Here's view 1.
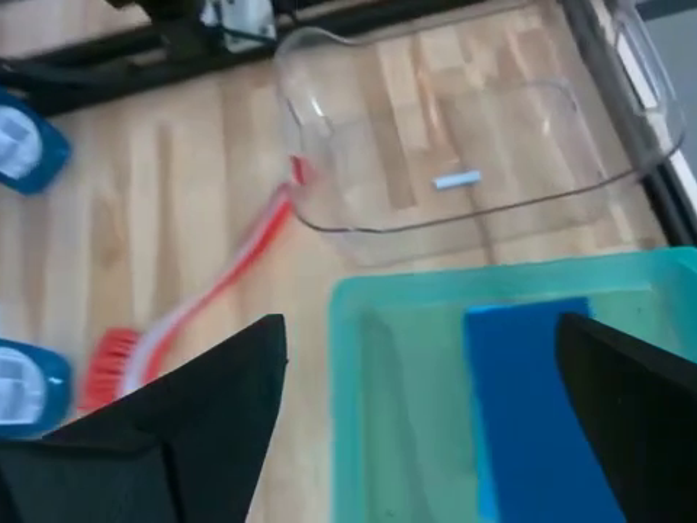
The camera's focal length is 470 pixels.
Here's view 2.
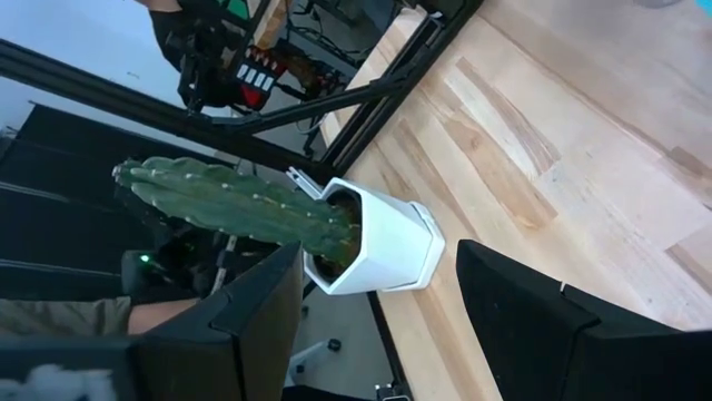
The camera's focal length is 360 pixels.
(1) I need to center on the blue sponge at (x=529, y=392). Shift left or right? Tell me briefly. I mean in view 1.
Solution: Right, that's it.
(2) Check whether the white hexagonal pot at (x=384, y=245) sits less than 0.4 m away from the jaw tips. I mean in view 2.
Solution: Yes.
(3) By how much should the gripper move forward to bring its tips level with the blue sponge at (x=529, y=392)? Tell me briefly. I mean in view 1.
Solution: Around 0.092 m forward.
